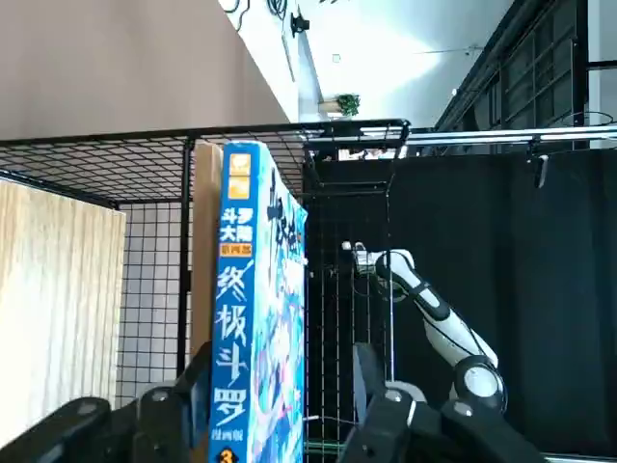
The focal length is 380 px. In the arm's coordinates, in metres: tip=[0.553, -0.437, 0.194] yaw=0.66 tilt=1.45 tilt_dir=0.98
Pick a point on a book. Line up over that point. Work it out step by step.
Book: pixel (253, 318)
Spot straight below the gripper: (264, 357)
Offset right in the picture ≈ -0.023 m
Offset up in the picture ≈ 0.016 m
Picture right, in the arm's axes = (cos(yaw), sin(yaw)) = (cos(0.66), sin(0.66)) = (0.790, 0.613)
Picture up, in the arm's axes = (-sin(yaw), cos(yaw)) = (-0.613, 0.790)
Move = offset right × picture right + offset up × picture up = -0.023 × (0.790, 0.613) + 0.016 × (-0.613, 0.790) = (-0.028, -0.001) m
Goal = tip + move = (0.553, -0.437) + (-0.028, -0.001) = (0.525, -0.438) m
Length of the move = √((-0.028)² + (-0.001)²) = 0.028 m
Already lined up (within 0.02 m)? 0.028 ≥ 0.02, so no
